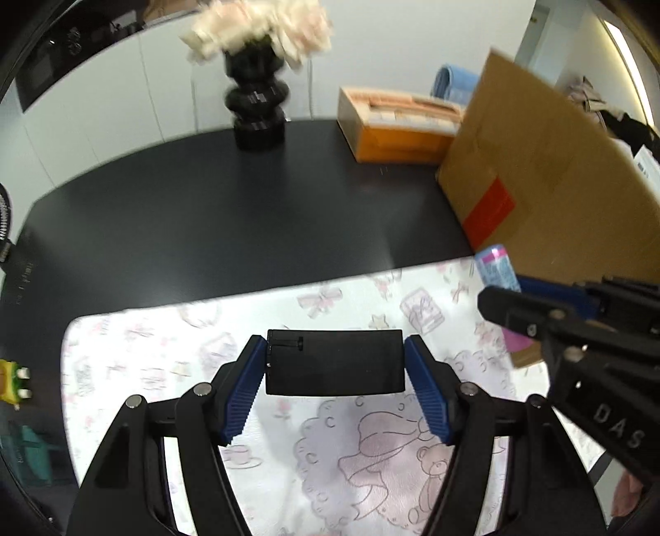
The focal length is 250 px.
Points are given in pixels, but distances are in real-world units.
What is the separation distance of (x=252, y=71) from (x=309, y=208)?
19.4 cm

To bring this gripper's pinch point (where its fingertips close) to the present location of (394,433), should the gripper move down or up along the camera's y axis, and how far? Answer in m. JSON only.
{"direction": "down", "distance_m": 0.101}

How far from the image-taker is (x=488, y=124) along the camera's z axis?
0.683 ft

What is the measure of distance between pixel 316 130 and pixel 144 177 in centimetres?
29.2

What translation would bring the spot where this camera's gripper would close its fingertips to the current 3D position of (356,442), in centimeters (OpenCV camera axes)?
(1.7, 10.4, 4.4)

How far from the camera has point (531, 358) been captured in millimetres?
190

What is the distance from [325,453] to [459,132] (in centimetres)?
38.1

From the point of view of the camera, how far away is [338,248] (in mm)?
263

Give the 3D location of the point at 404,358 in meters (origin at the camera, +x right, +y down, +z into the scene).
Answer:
(0.033, 0.040, 0.113)

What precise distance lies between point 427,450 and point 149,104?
4.457ft

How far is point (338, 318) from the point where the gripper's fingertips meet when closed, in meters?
0.096

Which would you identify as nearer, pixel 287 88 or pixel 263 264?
pixel 263 264

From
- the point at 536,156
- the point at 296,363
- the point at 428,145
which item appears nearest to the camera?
the point at 296,363

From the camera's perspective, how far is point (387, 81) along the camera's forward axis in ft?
3.056

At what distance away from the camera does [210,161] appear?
0.316 metres

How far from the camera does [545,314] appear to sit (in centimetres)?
9.1

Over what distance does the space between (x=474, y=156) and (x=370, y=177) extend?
5.57 inches

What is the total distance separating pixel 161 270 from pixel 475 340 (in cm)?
33.9

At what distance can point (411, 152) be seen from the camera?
0.333 metres

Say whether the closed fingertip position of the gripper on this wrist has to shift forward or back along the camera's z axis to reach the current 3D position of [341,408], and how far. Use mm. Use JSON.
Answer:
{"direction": "forward", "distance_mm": 57}

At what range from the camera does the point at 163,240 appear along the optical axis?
0.244 m

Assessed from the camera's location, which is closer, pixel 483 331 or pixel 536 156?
pixel 536 156

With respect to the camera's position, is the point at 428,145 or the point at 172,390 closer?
the point at 172,390

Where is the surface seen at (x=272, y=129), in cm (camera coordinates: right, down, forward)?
(-8.8, -20.1, 30.7)

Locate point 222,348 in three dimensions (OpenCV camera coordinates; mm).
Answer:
(-99, 66, 200)

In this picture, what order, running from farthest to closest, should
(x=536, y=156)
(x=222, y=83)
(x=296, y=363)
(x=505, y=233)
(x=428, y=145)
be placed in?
(x=222, y=83), (x=428, y=145), (x=505, y=233), (x=536, y=156), (x=296, y=363)

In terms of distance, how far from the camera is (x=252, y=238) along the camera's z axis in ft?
0.845
